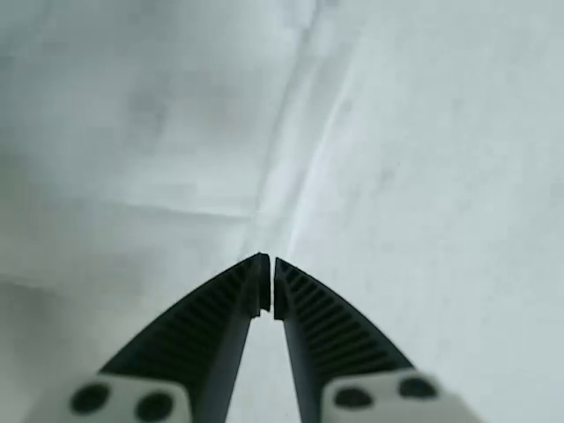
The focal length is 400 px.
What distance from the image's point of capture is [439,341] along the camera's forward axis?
8.23 inches

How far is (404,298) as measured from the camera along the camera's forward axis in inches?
7.85

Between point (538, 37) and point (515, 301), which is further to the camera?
point (515, 301)

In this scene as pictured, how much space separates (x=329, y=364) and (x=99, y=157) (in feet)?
0.464

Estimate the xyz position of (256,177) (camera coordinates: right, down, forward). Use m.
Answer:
(-0.016, -0.015, 0.177)

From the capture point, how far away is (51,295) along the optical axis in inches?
8.18

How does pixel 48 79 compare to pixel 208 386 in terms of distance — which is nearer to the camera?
pixel 208 386

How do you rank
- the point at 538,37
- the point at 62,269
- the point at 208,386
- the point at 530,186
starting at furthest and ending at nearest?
1. the point at 62,269
2. the point at 530,186
3. the point at 538,37
4. the point at 208,386

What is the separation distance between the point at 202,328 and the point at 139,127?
107mm

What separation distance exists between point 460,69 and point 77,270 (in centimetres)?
19.8

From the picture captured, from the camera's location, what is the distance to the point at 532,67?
0.154 meters

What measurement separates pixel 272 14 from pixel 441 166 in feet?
0.305

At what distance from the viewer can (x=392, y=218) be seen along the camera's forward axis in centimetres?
18.2

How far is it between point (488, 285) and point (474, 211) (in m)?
0.041

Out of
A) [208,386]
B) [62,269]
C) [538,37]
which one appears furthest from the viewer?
[62,269]

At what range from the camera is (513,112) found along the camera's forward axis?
161 mm

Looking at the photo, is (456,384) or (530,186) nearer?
(530,186)

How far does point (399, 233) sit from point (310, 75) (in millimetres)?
82

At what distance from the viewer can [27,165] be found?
0.589ft

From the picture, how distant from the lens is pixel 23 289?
20.7 cm

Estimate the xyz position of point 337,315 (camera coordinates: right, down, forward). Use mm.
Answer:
(12, 27, 103)

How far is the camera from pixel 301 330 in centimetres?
9.8

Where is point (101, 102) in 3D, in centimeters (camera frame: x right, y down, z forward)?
(-7.9, -4.6, 16.7)
